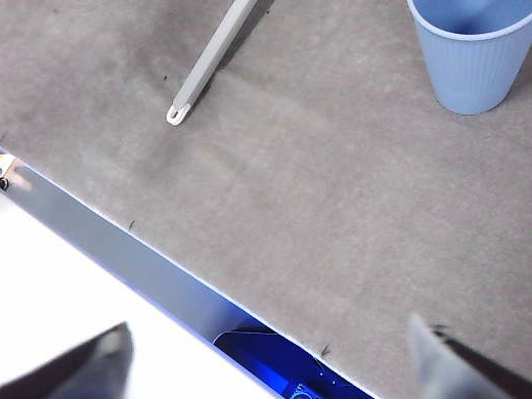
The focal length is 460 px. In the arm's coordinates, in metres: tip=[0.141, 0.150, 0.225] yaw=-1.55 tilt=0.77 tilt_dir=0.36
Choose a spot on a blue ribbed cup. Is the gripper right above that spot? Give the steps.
Blue ribbed cup: pixel (475, 41)
Spot straight below the gripper: (365, 381)
Error right in the image ≈ 0.086 m
Error up in the image ≈ 0.178 m
Image right, in the arm's axes = (cos(yaw), sin(yaw)) = (cos(-1.55), sin(-1.55)) = (0.021, -1.000)
Image up, in the arm's axes = (-sin(yaw), cos(yaw)) = (1.000, 0.021)
Move = error right × image right + error up × image up = 0.086 × (0.021, -1.000) + 0.178 × (1.000, 0.021) = (0.180, -0.082) m
Goal = tip + move = (0.141, 0.150) + (0.180, -0.082) = (0.321, 0.068) m
Length of the move = √(0.180² + (-0.082)²) = 0.198 m
Lined up (within 0.02 m)? 0.198 ≥ 0.02, so no
